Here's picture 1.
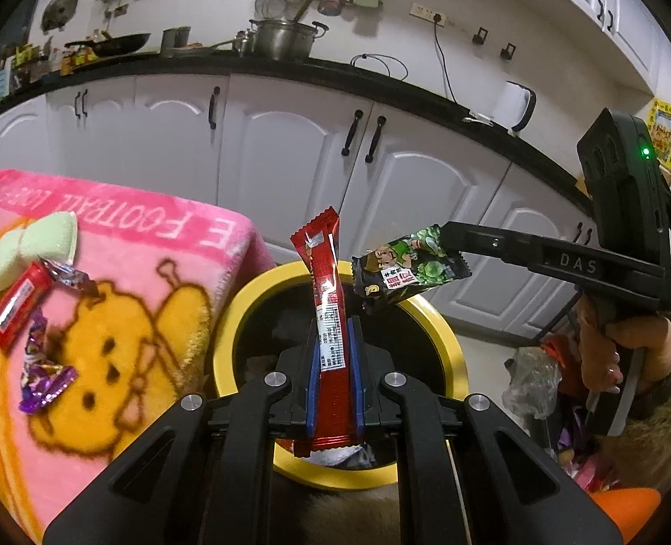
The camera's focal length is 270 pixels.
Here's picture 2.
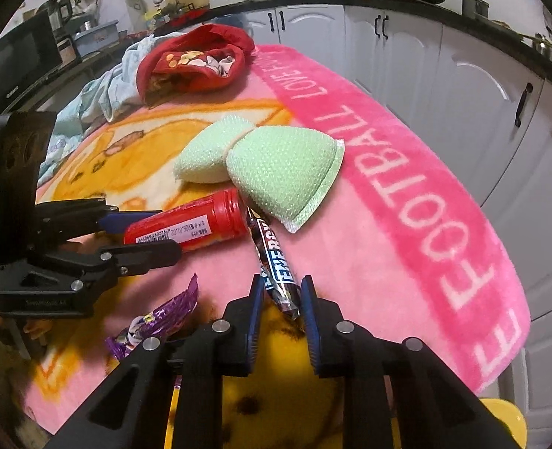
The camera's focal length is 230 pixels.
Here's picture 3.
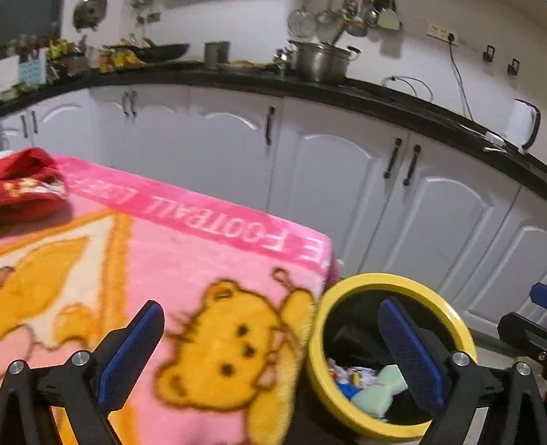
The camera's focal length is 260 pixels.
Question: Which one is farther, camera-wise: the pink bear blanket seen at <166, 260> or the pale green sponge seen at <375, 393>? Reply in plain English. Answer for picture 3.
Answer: Comparing the pink bear blanket seen at <166, 260> with the pale green sponge seen at <375, 393>, the object at greater depth is the pale green sponge.

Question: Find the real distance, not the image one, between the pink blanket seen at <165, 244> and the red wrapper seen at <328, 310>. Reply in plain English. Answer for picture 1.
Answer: Straight-line distance, the pink blanket seen at <165, 244> to the red wrapper seen at <328, 310>: 21.1 cm.

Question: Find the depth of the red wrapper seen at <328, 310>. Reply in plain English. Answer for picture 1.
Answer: The estimated depth of the red wrapper seen at <328, 310> from the camera is 10.7 cm.

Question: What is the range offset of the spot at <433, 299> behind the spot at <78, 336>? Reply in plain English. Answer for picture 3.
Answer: The offset in depth of the spot at <433, 299> relative to the spot at <78, 336> is 17.6 cm.

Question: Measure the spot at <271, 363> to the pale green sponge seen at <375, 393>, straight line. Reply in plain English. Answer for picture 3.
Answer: The spot at <271, 363> and the pale green sponge seen at <375, 393> sit about 27.6 cm from each other.

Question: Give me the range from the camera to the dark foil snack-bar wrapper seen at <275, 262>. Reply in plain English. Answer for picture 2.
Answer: From the look of it, the dark foil snack-bar wrapper seen at <275, 262> is 11.9 cm from the camera.

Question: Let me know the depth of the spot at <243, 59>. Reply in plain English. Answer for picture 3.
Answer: In camera coordinates, the spot at <243, 59> has a depth of 125.1 cm.

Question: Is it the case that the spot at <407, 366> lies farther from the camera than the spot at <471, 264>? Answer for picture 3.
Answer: nope

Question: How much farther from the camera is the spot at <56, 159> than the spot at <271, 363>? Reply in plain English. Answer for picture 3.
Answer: Relative to the camera, the spot at <56, 159> is deeper than the spot at <271, 363> by 31.8 cm.

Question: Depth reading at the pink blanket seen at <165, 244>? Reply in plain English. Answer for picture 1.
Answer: From the lens, the pink blanket seen at <165, 244> is about 23.0 cm away.

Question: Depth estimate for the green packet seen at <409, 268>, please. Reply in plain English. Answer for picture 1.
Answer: The camera sees the green packet seen at <409, 268> at a depth of 17.7 cm.

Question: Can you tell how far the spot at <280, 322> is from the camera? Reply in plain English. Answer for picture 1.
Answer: The depth of the spot at <280, 322> is 35.5 cm.

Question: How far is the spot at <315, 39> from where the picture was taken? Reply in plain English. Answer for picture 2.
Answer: Seen from the camera, the spot at <315, 39> lies at a depth of 102.3 cm.

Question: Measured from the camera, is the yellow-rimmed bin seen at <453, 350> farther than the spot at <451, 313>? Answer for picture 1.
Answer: nope

